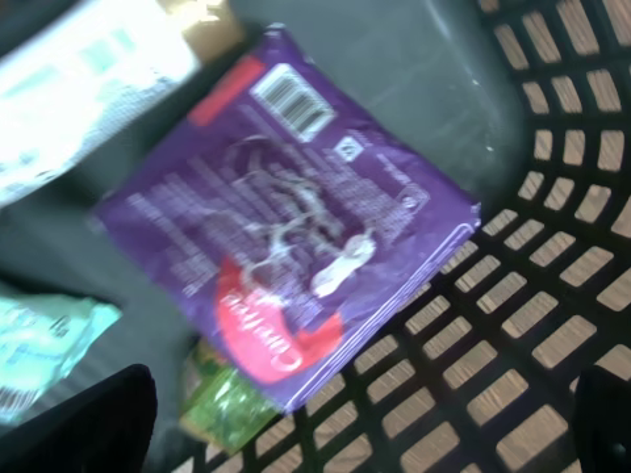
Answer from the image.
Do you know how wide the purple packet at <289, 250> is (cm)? My estimate is 12.0 centimetres.
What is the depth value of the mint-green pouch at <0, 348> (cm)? It's roughly 20.7 centimetres from the lens.
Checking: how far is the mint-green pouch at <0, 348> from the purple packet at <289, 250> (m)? Around 0.159 metres.
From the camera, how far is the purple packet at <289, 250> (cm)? It's about 17.4 centimetres away.
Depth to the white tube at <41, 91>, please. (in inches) I'd estimate 6.7 inches.
